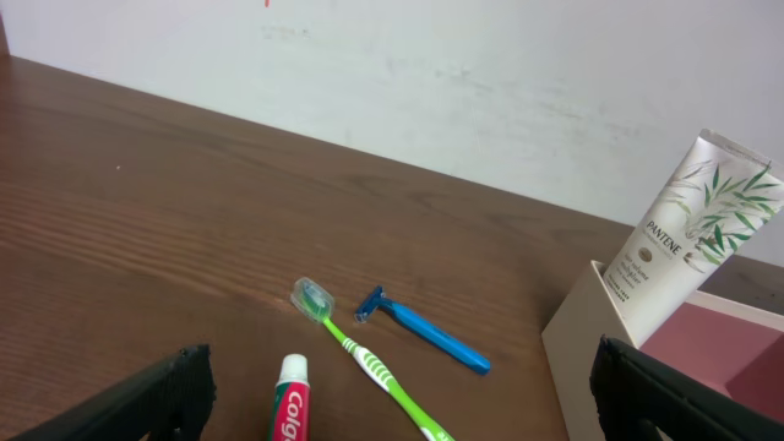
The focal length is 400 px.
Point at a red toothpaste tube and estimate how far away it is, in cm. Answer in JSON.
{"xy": [292, 387], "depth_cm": 23.9}
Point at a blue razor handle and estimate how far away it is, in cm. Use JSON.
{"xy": [420, 326], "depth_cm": 32.4}
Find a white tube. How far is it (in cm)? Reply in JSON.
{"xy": [719, 197], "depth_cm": 23.9}
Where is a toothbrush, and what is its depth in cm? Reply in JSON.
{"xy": [311, 299], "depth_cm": 31.5}
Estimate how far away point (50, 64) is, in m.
0.57
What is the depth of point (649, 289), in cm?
27.4
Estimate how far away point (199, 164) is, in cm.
46.1
